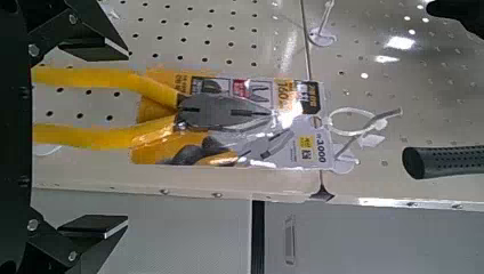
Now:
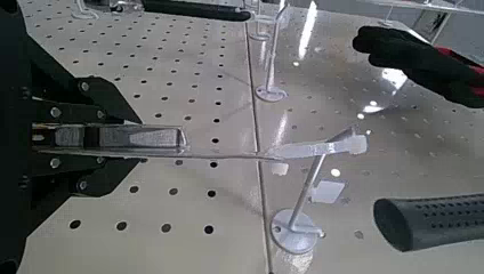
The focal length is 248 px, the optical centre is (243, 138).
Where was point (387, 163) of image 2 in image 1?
[417, 109]
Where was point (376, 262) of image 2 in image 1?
[393, 182]
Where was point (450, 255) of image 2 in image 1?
[448, 180]
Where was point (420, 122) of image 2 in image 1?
[458, 69]
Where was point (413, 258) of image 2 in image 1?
[420, 181]
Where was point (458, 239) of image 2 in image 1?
[453, 174]
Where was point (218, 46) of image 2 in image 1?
out of view
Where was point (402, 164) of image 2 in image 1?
[430, 110]
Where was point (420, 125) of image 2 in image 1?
[457, 71]
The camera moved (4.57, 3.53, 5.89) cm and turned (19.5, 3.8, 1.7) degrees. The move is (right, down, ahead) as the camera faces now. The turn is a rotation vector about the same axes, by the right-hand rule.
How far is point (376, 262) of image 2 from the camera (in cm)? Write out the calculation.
In image 1: (393, 182)
Lens distortion: small
With the camera's turn undone = (393, 182) rotated by (-19.5, -3.8, -1.7) degrees = (391, 270)
Parallax in x = 391 − 376 = 15 px
Pixels from centre = 391 − 243 = 148 px
Depth = (focal length × move right − pixels from centre × move ahead) / parallax = (248 × 4.57 − 148 × 5.89) / 15 = (1133.36 − 871.72) / 15 = 261.64 / 15 = 17.4 cm
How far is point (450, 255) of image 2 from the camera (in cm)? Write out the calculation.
In image 1: (448, 180)
Lens distortion: small
With the camera's turn undone = (448, 180) rotated by (-19.5, -3.8, -1.7) degrees = (446, 264)
Parallax in y = 264 − 255 = 9 px, too small to triangulate
Depth ≈ 18.1 cm
